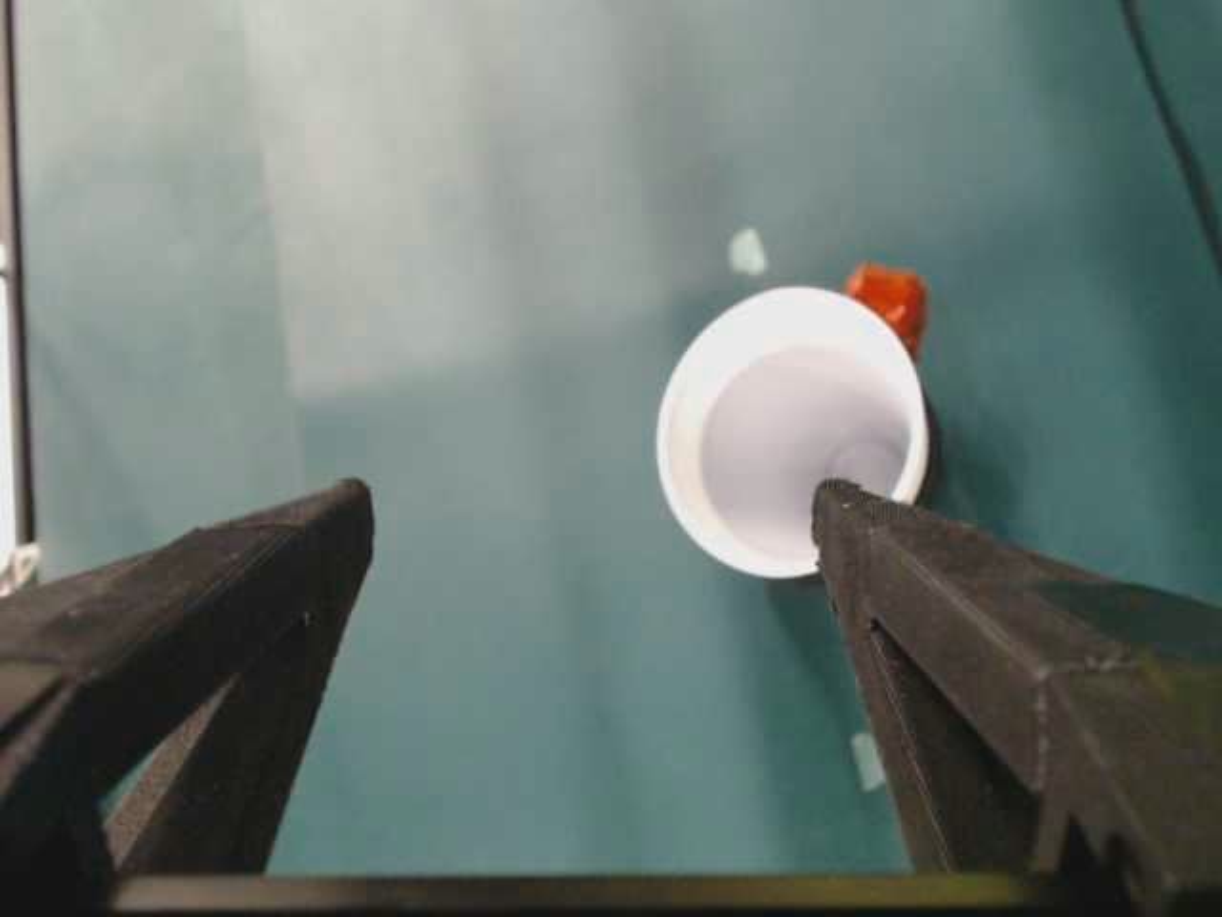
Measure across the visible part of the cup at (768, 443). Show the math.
Actual size ~ 8.0 cm
Endpoints: (673, 513), (904, 344)
Size in the image = sqrt((904 - 673)**2 + (513 - 344)**2) = 286 px
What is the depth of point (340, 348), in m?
0.471
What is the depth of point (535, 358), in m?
0.452
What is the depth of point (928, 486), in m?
0.406
